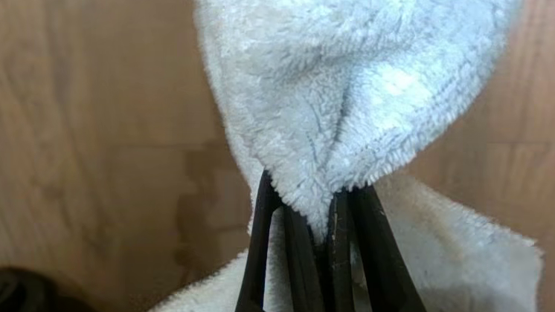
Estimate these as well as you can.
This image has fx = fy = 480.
Input: From this vantage point, how far off is the surface at column 552, row 163?
A) 27.9 centimeters
B) 16.0 centimeters
C) 9.2 centimeters
D) 48.6 centimeters
Output: D)
Input: How far is the surface at column 142, row 280 from where the picture was taken?
A) 102.9 centimeters
B) 53.5 centimeters
Output: B)
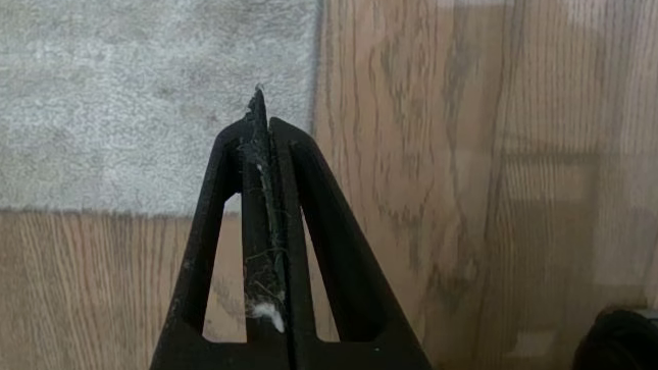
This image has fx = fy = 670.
Input: From this vantage point, how far off is the surface at column 452, row 127?
A) 35.2 centimeters
B) 78.0 centimeters
C) 52.4 centimeters
Output: C)
Input: How far is the surface at column 378, row 145 from where the picture was taken?
A) 106.8 centimeters
B) 52.1 centimeters
C) 25.4 centimeters
Output: B)
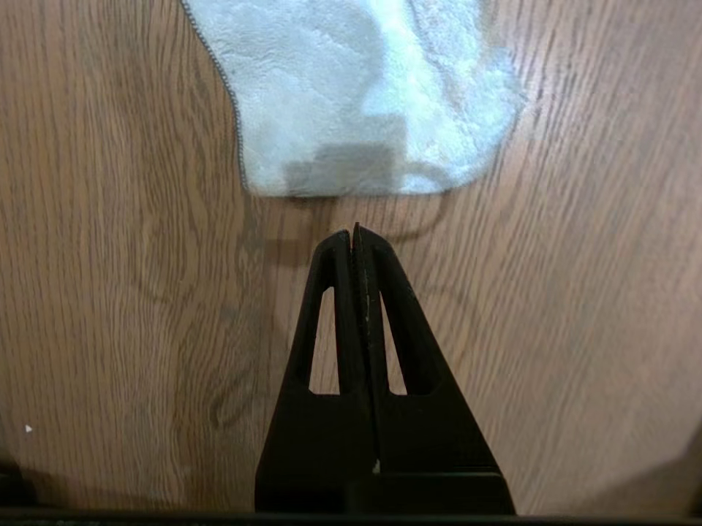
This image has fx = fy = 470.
Input: From this vantage point, how far off is the surface at column 351, row 162?
A) 28.8 centimeters
B) 18.0 centimeters
C) 73.7 centimeters
D) 46.0 centimeters
Output: A)
Input: How far is the surface at column 648, row 398 from where the picture was taken?
A) 38.4 centimeters
B) 20.0 centimeters
Output: A)
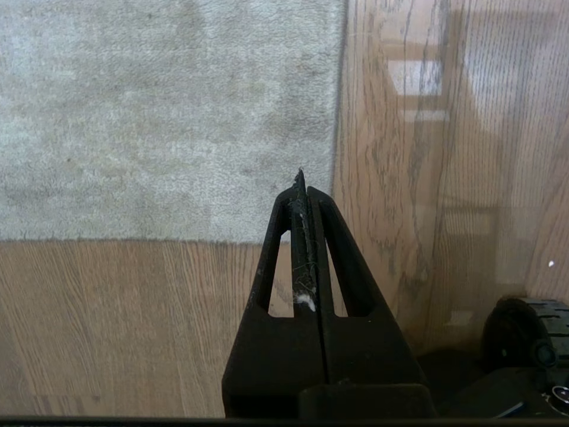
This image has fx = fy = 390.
Input: From this vantage point, how far off is the surface at column 3, row 312?
A) 106.6 centimeters
B) 56.3 centimeters
Output: B)
Input: How far is the surface at column 473, row 223 from where the picture was taken?
A) 52.0 centimeters
B) 74.8 centimeters
Output: A)
